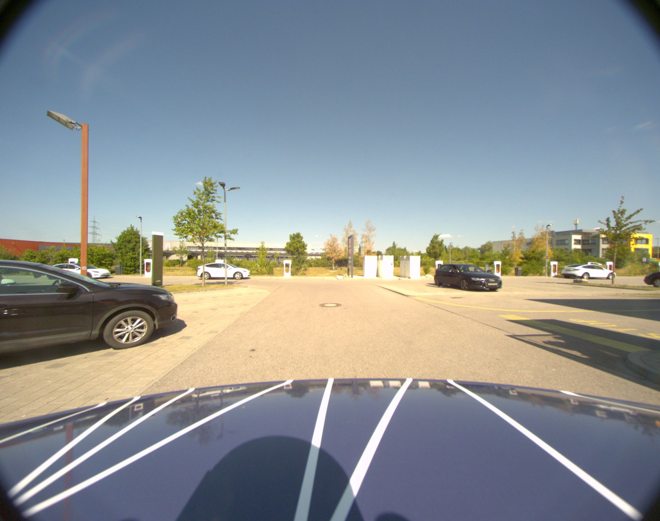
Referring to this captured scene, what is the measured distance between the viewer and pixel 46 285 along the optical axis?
3.56 m

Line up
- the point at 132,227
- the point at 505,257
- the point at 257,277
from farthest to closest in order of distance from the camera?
the point at 505,257
the point at 132,227
the point at 257,277

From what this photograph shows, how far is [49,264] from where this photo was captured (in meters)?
25.3

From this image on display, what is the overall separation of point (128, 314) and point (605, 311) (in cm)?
1277

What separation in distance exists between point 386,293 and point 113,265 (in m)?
31.4

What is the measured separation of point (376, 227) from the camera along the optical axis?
4232 cm

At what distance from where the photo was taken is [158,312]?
4.57 metres

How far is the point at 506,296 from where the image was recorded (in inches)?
403

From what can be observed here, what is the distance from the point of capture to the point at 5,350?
3156 millimetres

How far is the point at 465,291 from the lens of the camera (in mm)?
12079

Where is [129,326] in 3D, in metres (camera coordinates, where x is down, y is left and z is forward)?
(1.14, 3.61, 4.14)

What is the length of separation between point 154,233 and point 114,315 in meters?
10.5

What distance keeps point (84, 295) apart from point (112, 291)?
4.12 ft

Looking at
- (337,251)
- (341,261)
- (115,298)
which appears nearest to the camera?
(115,298)

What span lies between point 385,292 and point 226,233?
9797 mm

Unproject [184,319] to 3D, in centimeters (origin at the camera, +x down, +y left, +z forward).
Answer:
(165, 433, 682)

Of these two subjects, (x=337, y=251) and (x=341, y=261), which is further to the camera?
(x=341, y=261)

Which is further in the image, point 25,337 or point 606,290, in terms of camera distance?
point 606,290

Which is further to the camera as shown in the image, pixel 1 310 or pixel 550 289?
pixel 550 289

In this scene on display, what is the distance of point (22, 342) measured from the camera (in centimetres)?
328

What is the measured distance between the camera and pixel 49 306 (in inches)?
137

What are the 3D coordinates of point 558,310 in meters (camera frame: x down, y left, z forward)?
(1.54, -7.34, 7.50)

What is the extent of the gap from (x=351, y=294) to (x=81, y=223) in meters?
10.3
